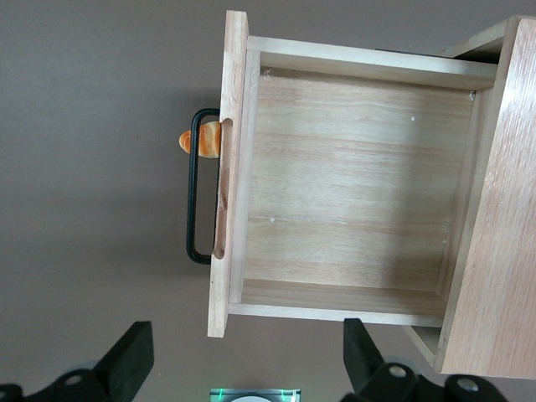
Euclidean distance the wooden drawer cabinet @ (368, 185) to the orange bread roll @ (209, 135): 0.291 m
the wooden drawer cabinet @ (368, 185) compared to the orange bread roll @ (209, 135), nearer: the wooden drawer cabinet
